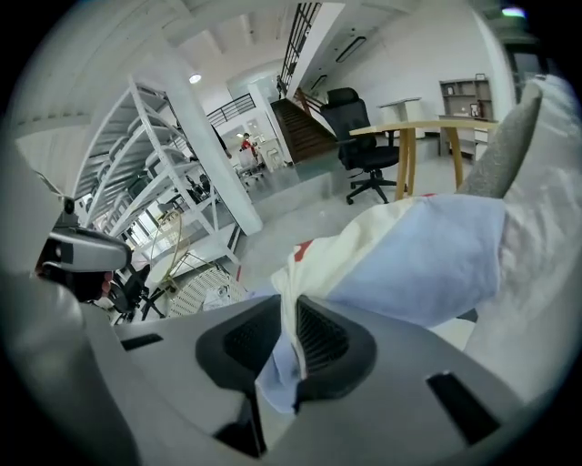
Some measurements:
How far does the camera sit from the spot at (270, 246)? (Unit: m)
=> approx. 1.32 m
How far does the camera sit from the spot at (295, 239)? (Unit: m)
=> approx. 1.25 m
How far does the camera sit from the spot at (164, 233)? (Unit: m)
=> approx. 0.94 m
